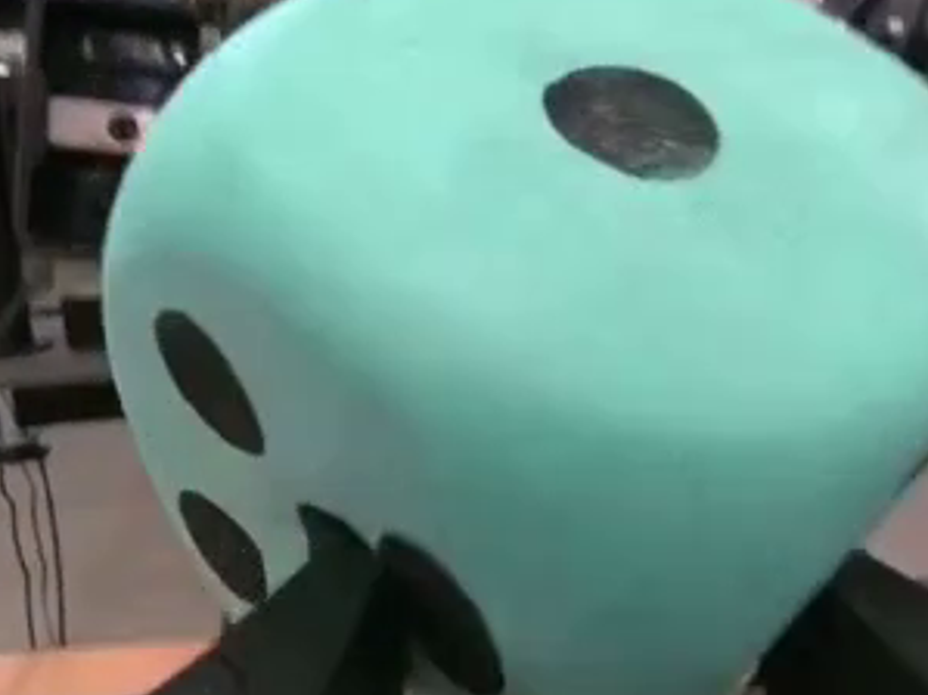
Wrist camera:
1. Find the true width of the teal die.
A) 3.7 cm B) 7.1 cm
B
